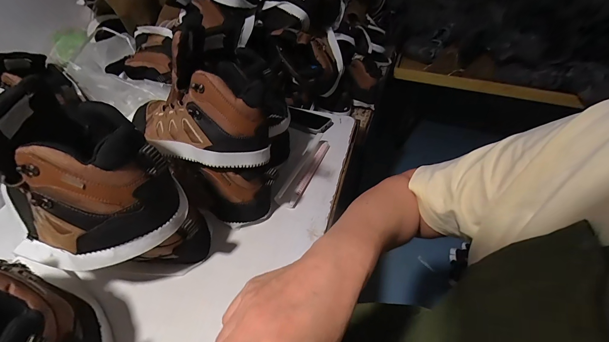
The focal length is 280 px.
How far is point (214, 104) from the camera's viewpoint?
0.368m

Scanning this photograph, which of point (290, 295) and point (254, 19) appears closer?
point (290, 295)

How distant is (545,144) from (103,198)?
0.407 meters

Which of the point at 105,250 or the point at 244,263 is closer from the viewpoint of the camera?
the point at 105,250

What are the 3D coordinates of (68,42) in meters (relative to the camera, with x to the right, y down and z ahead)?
(-0.874, -0.479, 1.049)

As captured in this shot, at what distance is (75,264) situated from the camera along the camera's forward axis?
31.6 cm

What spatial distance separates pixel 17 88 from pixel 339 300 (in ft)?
1.175

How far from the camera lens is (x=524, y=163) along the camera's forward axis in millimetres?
245

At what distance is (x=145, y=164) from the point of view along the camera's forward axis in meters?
0.302

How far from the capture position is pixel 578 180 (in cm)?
20.7

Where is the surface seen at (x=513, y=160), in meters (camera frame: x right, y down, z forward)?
(0.189, -0.010, 0.257)

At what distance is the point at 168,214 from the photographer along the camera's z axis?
337 millimetres

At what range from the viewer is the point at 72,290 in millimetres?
374

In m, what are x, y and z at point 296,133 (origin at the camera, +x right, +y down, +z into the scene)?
(-0.021, -0.097, 0.725)

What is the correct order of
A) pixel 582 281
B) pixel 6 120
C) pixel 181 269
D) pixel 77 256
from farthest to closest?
pixel 181 269 > pixel 77 256 > pixel 6 120 > pixel 582 281

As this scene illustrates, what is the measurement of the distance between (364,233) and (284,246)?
0.779ft

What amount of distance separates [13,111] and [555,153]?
0.488m

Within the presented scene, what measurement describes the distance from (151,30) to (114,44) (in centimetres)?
18.9

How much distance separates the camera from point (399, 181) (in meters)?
0.349

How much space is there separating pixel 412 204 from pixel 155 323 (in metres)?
0.348

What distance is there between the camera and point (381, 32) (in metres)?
1.550

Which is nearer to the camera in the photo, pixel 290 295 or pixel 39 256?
pixel 290 295

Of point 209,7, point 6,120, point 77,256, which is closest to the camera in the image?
point 6,120
